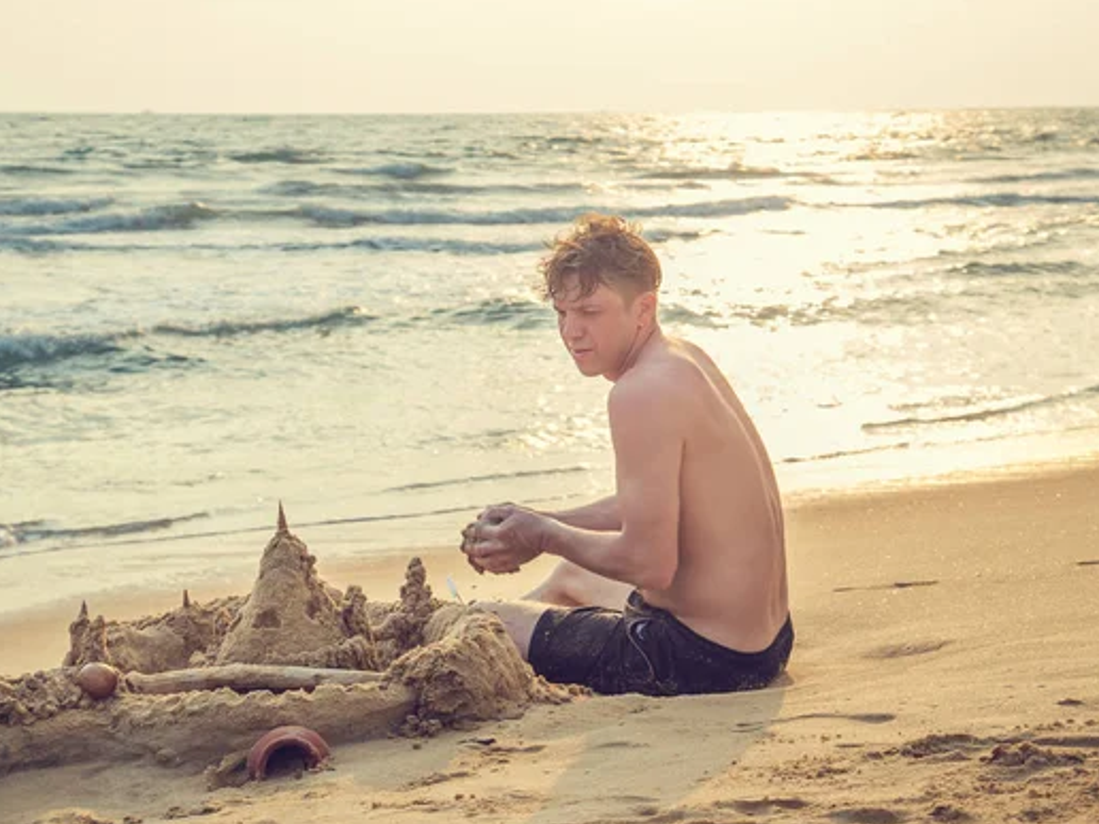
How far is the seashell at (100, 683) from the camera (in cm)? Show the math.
Edge pixels: (73, 680), (120, 680)
Physical span ≈ 12.3 cm
Apparent span = 120 - 73 = 47 px
Focal length ≈ 1470 px
Depth = focal length * physical span / apparent span = 1470 * 12.3 / 47 = 384.7 cm
